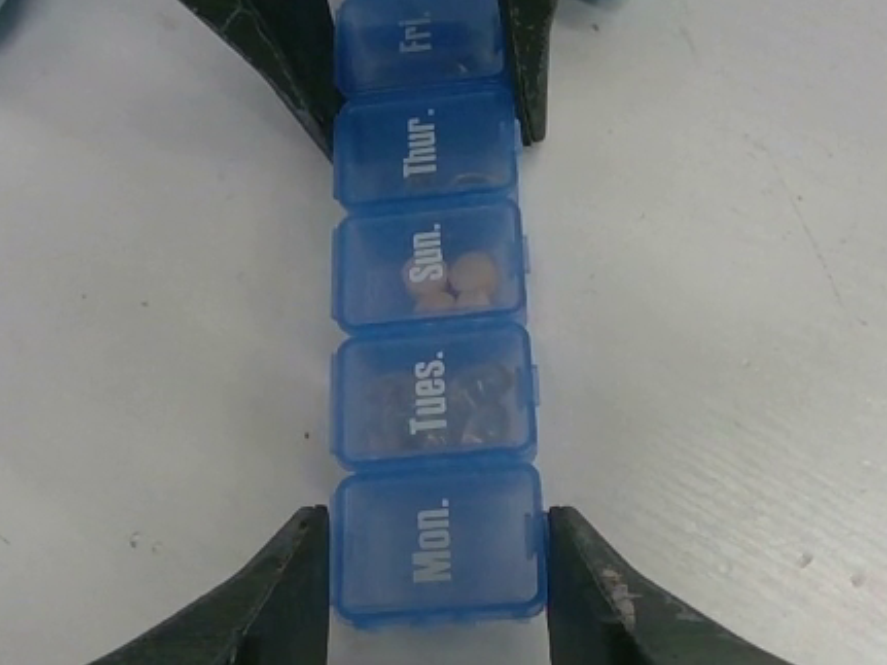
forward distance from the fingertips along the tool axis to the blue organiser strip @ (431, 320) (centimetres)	3.9
